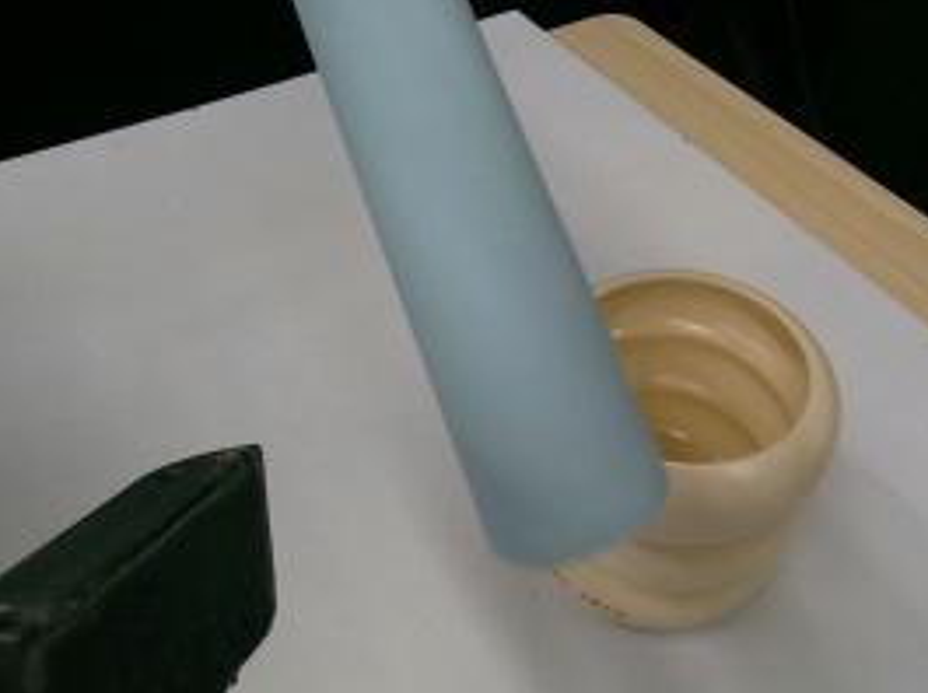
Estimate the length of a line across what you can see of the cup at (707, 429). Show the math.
Real size ≈ 12.2 cm
Edges: (680, 625), (728, 282)
Size in pixels = √((728 − 680)² + (625 − 282)²) = 346 px
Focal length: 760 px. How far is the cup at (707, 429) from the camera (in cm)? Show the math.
Distance from the camera = focal length × real size ÷ size in pixels = 760 × 12.2 ÷ 346 = 26.8 cm
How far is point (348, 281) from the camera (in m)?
0.398
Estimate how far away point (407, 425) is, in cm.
34.3
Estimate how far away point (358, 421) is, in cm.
34.4
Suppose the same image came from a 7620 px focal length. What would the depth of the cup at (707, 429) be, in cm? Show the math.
Distance from the camera = focal length × real size ÷ size in pixels = 7620 × 12.2 ÷ 346 = 268.7 cm
